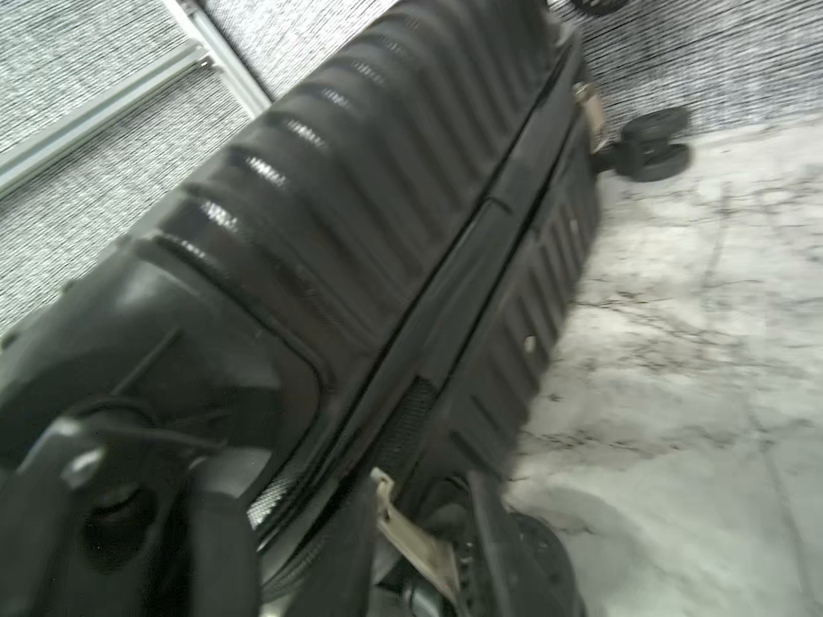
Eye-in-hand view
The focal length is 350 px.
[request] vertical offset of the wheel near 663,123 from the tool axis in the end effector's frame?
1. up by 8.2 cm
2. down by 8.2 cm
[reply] 1
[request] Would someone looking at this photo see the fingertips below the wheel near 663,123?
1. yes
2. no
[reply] 1
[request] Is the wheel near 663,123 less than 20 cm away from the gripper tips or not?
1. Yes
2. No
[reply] 2
